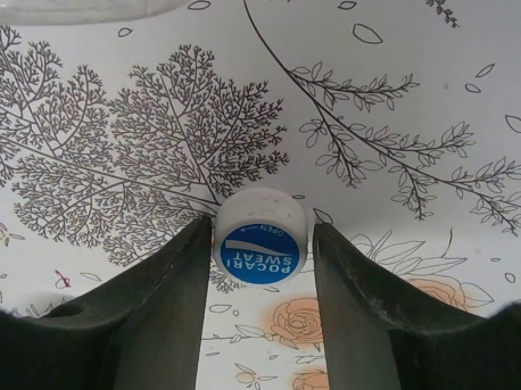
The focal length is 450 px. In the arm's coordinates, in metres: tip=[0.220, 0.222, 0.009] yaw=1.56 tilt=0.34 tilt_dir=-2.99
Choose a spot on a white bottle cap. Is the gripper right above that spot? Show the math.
White bottle cap: pixel (259, 241)
Going straight down, the gripper lands at: (260, 229)
Offset right in the image: about 0.001 m
Offset up in the image: about 0.006 m, ignoring height (the point only appears below the landing spot because of the viewpoint)
Image right, in the arm's axes = (cos(yaw), sin(yaw)) = (cos(1.56), sin(1.56)) = (0.011, 1.000)
Image up, in the arm's axes = (-sin(yaw), cos(yaw)) = (-1.000, 0.011)
Move = offset right * image right + offset up * image up = 0.001 * (0.011, 1.000) + 0.006 * (-1.000, 0.011) = (-0.006, 0.001) m
New position = tip + move = (0.220, 0.222) + (-0.006, 0.001) = (0.214, 0.223) m
Distance to move = sqrt((-0.006)^2 + 0.001^2) = 0.006 m
Lined up (within 0.02 m)? 0.006 < 0.02, so yes
